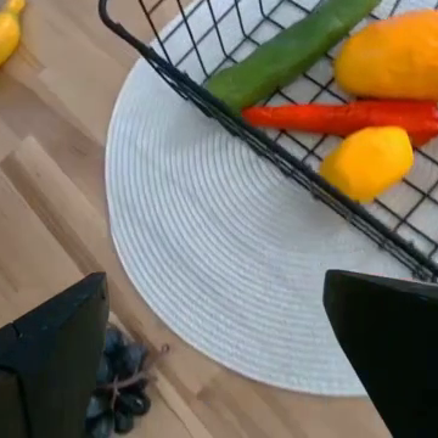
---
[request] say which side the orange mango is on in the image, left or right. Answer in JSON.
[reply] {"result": "right"}
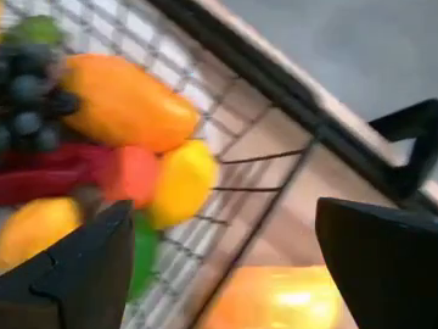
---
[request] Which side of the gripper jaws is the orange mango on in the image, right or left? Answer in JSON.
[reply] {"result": "left"}
